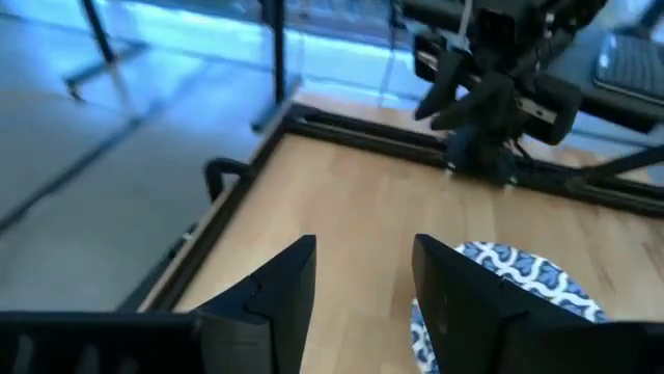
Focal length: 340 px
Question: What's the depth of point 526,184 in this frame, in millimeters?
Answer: Close to 577 mm.

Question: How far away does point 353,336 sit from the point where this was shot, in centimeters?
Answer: The camera is 37.4 cm from point 353,336.

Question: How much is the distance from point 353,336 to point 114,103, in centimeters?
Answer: Around 237.6 cm.

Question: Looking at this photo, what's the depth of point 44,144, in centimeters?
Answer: The camera is 180.1 cm from point 44,144.

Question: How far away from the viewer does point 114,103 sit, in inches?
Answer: Roughly 83.8 in from the viewpoint.

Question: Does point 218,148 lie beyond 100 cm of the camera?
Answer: yes

